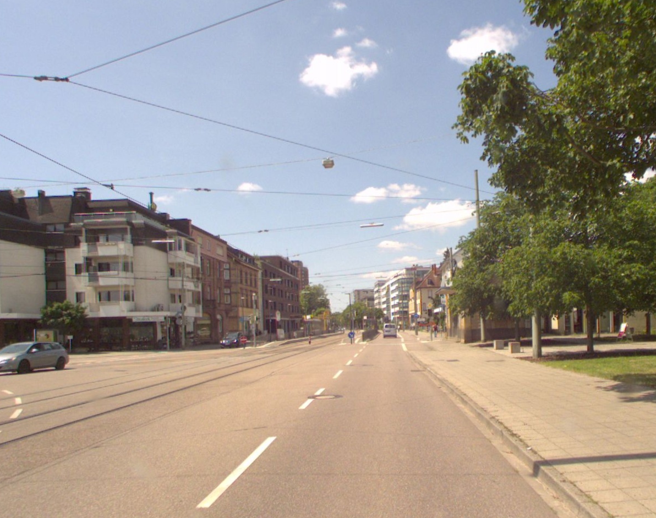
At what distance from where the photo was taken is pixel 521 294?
2276 cm

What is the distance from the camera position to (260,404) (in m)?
10.9

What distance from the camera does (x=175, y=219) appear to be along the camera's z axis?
218 ft

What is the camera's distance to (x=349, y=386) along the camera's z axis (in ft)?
45.3

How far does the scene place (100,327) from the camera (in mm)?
53757

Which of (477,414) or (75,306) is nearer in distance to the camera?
(477,414)

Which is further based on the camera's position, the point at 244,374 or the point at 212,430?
the point at 244,374

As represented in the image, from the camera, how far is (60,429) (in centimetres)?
940

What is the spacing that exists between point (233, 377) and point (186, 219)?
166 ft

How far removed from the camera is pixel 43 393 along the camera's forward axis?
1608 centimetres

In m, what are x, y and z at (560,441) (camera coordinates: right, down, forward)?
(2.76, 2.11, 5.84)

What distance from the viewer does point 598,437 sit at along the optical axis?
5.81m

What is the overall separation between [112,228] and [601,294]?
47.5m

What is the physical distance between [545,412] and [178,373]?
660 inches

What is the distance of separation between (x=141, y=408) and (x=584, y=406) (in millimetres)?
9013

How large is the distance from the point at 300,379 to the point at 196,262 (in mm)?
48657

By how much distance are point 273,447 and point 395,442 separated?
1.57 m

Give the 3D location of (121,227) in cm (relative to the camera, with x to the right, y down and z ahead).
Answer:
(-1934, -271, 5412)

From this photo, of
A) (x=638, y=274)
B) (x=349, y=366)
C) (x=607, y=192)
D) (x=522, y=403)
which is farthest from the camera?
(x=349, y=366)

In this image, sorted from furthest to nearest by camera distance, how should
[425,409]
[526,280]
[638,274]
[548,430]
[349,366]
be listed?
[349,366], [526,280], [638,274], [425,409], [548,430]

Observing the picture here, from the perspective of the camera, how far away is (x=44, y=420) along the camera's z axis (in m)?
10.8

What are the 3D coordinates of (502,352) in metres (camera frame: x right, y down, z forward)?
(8.70, 4.56, 25.34)

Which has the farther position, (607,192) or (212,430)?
(607,192)
